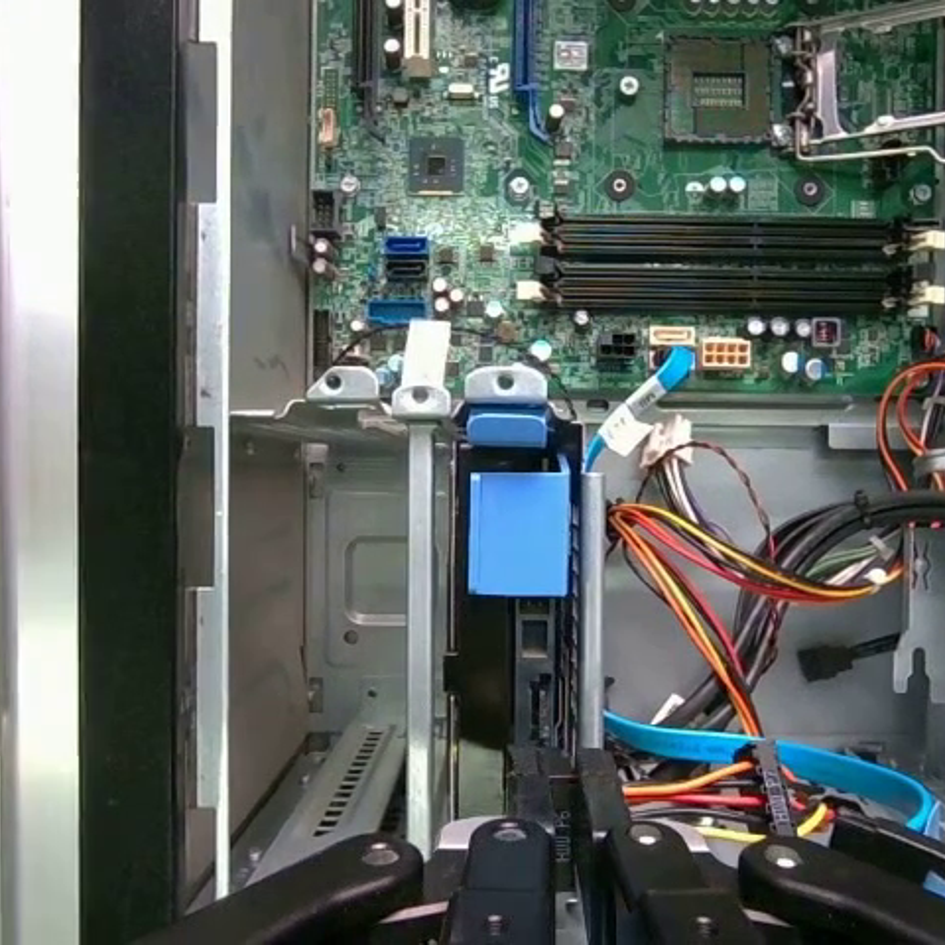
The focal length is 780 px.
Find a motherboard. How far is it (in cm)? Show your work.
Position in the image: (567, 178)
Endpoints: (312, 197), (936, 197)
Size in the image = 936 - 312 = 624 px
Real size: about 24.2 cm
Depth = focal length * real size / size in the image = 780 * 24.2 / 624 = 30.2 cm
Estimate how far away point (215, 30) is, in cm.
15.3
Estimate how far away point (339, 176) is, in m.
0.30
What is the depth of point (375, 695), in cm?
31.6
